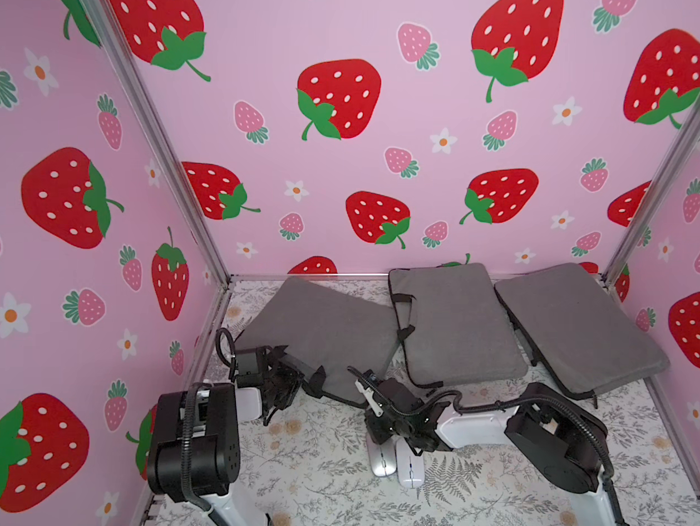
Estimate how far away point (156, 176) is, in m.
0.937
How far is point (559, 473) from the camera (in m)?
0.518
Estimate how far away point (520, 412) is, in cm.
56.3
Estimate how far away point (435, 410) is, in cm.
74.8
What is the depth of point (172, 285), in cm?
99.8
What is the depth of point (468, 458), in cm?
89.2
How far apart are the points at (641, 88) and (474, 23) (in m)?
0.390
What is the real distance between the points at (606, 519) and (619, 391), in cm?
48.5
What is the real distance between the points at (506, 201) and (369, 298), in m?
0.462
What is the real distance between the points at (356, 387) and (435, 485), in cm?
27.9
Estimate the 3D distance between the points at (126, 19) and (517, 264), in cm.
107.8
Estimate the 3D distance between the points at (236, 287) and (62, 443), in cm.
62.4
